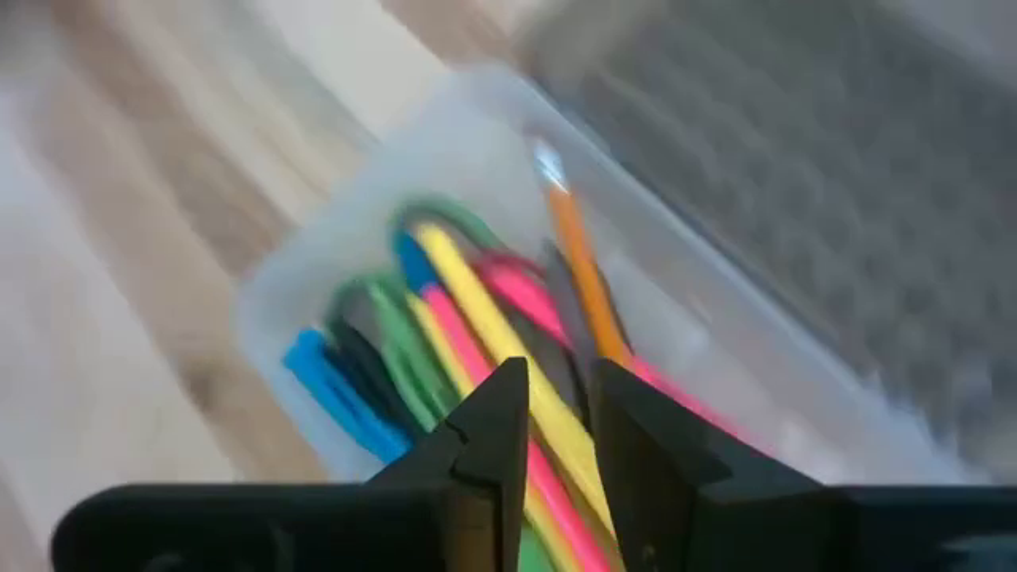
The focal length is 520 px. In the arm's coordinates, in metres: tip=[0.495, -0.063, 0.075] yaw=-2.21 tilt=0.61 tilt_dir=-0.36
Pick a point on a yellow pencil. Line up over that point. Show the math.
Yellow pencil: pixel (563, 431)
Spot straight below the gripper: (581, 387)
Error right in the image ≈ -0.004 m
Error up in the image ≈ -0.014 m
Image right, in the arm's axes = (cos(yaw), sin(yaw)) = (cos(-2.21), sin(-2.21)) = (-0.597, -0.803)
Image up, in the arm's axes = (-sin(yaw), cos(yaw)) = (0.803, -0.597)
Move = error right × image right + error up × image up = -0.004 × (-0.597, -0.803) + (-0.014) × (0.803, -0.597) = (-0.009, 0.012) m
Target = tip + move = (0.495, -0.063) + (-0.009, 0.012) = (0.486, -0.051) m
Distance to move = √((-0.009)² + 0.012²) = 0.015 m
Lined up before moving (within 0.02 m)? 0.015 < 0.02, so yes
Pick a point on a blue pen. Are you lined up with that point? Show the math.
Blue pen: pixel (378, 437)
Spot straight below the gripper: (581, 387)
Error right in the image ≈ -0.068 m
Error up in the image ≈ -0.017 m
Image right, in the arm's axes = (cos(yaw), sin(yaw)) = (cos(-2.21), sin(-2.21)) = (-0.597, -0.803)
Image up, in the arm's axes = (-sin(yaw), cos(yaw)) = (0.803, -0.597)
Move = error right × image right + error up × image up = -0.068 × (-0.597, -0.803) + (-0.017) × (0.803, -0.597) = (0.027, 0.065) m
Target = tip + move = (0.495, -0.063) + (0.027, 0.065) = (0.522, 0.002) m
Distance to move = √(0.027² + 0.065²) = 0.070 m
Lined up (within 0.02 m)? 0.070 ≥ 0.02, so no
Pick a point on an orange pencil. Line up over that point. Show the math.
Orange pencil: pixel (577, 248)
Spot straight below the gripper: (581, 387)
Error right in the image ≈ 0.001 m
Error up in the image ≈ 0.049 m
Image right, in the arm's axes = (cos(yaw), sin(yaw)) = (cos(-2.21), sin(-2.21)) = (-0.597, -0.803)
Image up, in the arm's axes = (-sin(yaw), cos(yaw)) = (0.803, -0.597)
Move = error right × image right + error up × image up = 0.001 × (-0.597, -0.803) + 0.049 × (0.803, -0.597) = (0.039, -0.030) m
Target = tip + move = (0.495, -0.063) + (0.039, -0.030) = (0.534, -0.093) m
Distance to move = √(0.039² + (-0.030)²) = 0.049 m
Lined up before moving (within 0.02 m)? 0.049 ≥ 0.02, so no
